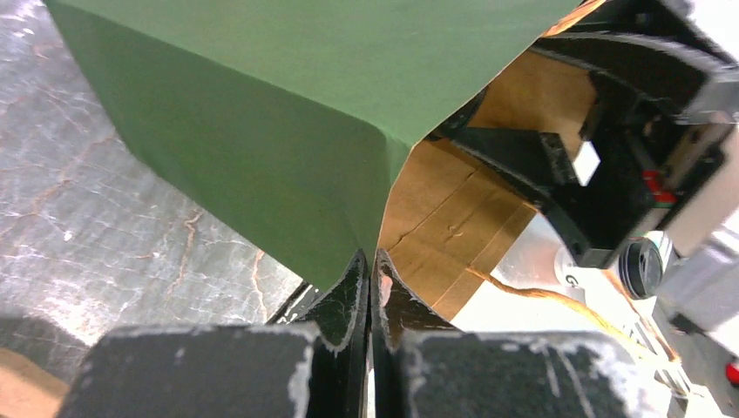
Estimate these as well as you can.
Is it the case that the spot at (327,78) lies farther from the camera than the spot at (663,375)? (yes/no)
No
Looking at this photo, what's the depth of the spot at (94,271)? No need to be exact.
Around 28cm
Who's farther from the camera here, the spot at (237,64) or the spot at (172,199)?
The spot at (172,199)
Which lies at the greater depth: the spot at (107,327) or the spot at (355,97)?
The spot at (107,327)
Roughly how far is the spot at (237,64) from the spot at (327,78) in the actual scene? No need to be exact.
Around 3cm
